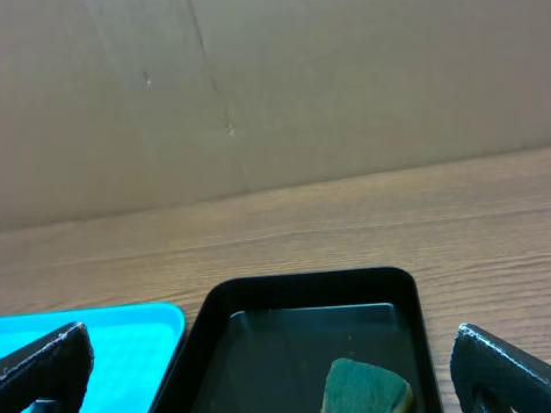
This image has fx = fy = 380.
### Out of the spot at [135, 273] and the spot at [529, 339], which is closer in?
The spot at [529, 339] is closest.

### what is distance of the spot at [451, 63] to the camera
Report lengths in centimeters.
That's 51.6 centimeters.

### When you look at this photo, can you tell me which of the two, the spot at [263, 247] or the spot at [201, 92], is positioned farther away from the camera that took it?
The spot at [201, 92].

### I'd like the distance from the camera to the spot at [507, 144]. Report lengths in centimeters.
Somewhere near 56.4 centimeters.

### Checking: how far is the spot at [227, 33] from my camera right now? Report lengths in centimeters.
It's 52.5 centimeters away.

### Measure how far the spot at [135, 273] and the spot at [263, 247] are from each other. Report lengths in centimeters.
Straight line: 17.9 centimeters.

